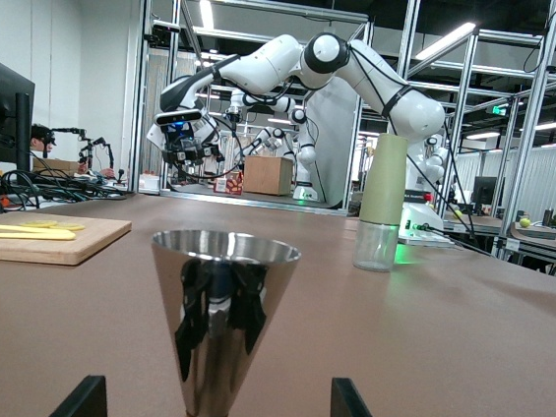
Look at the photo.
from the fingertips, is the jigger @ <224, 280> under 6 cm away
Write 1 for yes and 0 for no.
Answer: 0
